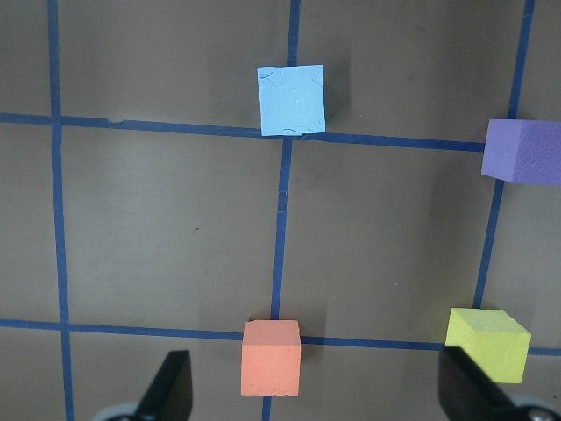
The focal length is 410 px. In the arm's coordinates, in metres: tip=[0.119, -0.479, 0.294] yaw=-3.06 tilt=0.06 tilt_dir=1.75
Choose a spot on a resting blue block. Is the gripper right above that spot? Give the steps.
Resting blue block: at (291, 91)
Where the gripper would land: (292, 221)
Error right in the image: about -0.001 m
Error up in the image: about 0.133 m
Image right, in the arm's axes = (cos(yaw), sin(yaw)) = (cos(-3.06), sin(-3.06)) = (-0.997, -0.082)
Image up, in the arm's axes = (-sin(yaw), cos(yaw)) = (0.082, -0.997)
Move = error right * image right + error up * image up = -0.001 * (-0.997, -0.082) + 0.133 * (0.082, -0.997) = (0.012, -0.133) m
New position = tip + move = (0.119, -0.479) + (0.012, -0.133) = (0.131, -0.612) m
Distance to move = sqrt(0.012^2 + (-0.133)^2) = 0.134 m
Lined up (within 0.02 m)? 0.134 >= 0.02, so no
